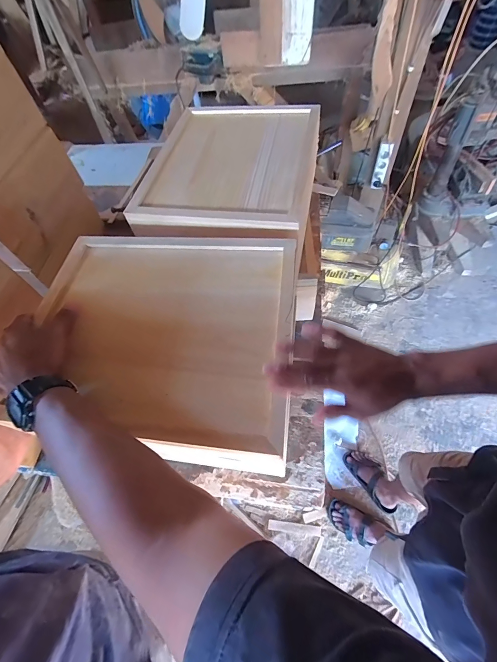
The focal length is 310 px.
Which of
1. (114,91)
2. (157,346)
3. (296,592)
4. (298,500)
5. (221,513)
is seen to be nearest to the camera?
(296,592)

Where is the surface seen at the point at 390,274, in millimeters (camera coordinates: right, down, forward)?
(682, -273, 1478)

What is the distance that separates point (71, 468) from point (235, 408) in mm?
161

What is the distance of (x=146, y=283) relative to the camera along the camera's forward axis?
46.0cm

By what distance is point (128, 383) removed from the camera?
0.37 metres

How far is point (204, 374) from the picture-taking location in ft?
1.21

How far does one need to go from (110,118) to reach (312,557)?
7.644 ft

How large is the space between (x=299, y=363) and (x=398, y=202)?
2.01m

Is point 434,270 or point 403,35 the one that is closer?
point 403,35

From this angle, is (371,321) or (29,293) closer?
(29,293)

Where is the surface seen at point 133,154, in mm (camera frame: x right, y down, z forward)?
(-436, -672, 1172)

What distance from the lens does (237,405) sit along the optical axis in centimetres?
34.5

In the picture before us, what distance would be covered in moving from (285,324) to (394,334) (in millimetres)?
1342

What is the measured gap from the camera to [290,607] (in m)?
0.16

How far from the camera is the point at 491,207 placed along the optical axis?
1.75 meters

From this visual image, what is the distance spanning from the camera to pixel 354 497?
123.0cm

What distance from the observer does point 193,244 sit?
1.557 ft

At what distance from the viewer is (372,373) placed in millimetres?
345

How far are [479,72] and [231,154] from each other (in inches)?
48.77

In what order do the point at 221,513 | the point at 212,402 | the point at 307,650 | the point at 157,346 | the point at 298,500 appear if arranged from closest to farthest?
the point at 307,650 < the point at 221,513 < the point at 212,402 < the point at 157,346 < the point at 298,500

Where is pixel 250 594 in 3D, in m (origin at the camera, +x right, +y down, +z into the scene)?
(0.001, 0.142, 0.166)

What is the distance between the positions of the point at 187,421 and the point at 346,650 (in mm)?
231

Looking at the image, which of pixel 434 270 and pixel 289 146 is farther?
pixel 434 270
